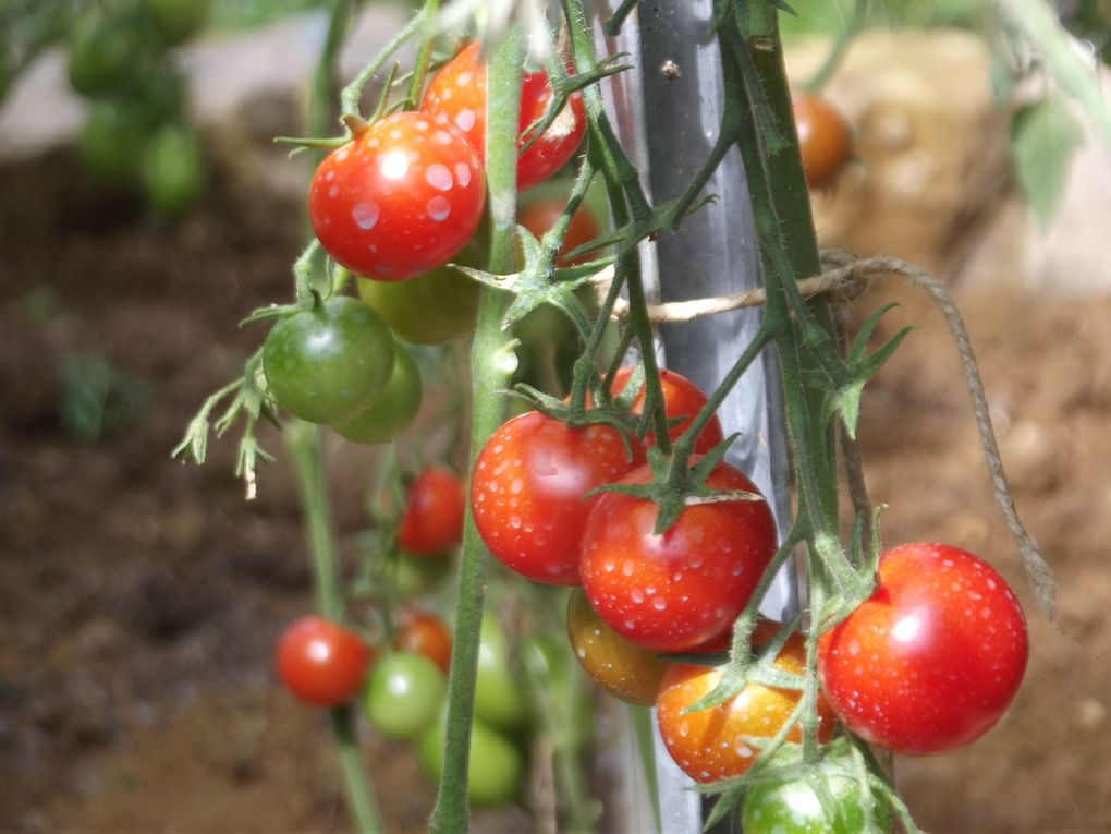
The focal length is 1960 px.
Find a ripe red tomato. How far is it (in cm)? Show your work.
Position in the image: (927, 652)
Opposite edges: (859, 734), (991, 567)
Size in the image = √((991 - 859)² + (734 - 567)²) = 213 px
True size ≈ 3.3 cm
Distance from the camera = focal length × true size / size in the image = 1960 × 3.3 / 213 = 30.4 cm
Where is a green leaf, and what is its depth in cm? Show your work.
Position in the image: (1045, 154)
Opposite edges: (1041, 227), (1047, 96)
Size in the image = √((1047 - 1041)² + (227 - 96)²) = 131 px
True size ≈ 3.6 cm
Distance from the camera = focal length × true size / size in the image = 1960 × 3.6 / 131 = 53.9 cm
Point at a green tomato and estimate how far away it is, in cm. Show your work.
Position in the image: (329, 360)
Opposite edges: (270, 390), (389, 328)
Size in the image = √((389 - 270)² + (390 - 328)²) = 134 px
True size ≈ 2.4 cm
Distance from the camera = focal length × true size / size in the image = 1960 × 2.4 / 134 = 35.1 cm
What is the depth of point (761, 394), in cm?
39.4
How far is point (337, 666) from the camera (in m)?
0.544
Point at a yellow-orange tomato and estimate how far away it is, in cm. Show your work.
Position in the image: (733, 717)
Opposite edges: (664, 741), (820, 692)
Size in the image = √((820 - 664)² + (741 - 692)²) = 164 px
True size ≈ 2.7 cm
Distance from the camera = focal length × true size / size in the image = 1960 × 2.7 / 164 = 32.3 cm
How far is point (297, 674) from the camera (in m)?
0.541
